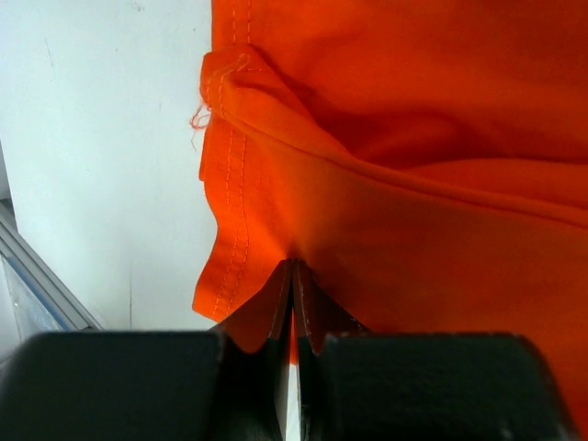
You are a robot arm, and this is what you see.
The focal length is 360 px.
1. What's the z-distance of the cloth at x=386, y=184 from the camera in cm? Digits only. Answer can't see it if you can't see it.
10.9
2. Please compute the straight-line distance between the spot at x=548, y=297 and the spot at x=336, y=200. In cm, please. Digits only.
6.7
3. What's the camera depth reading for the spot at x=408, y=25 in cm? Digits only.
10.0
